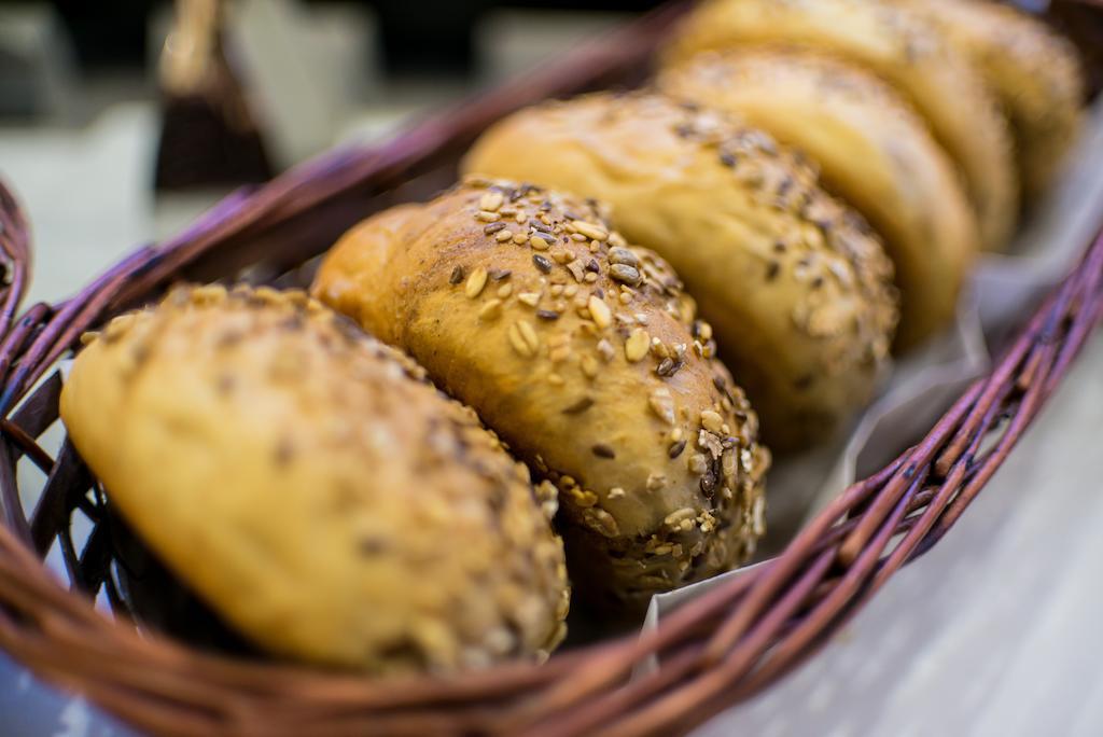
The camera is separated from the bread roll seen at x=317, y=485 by 0.235 meters.
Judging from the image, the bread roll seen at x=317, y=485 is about 0.098 meters long.
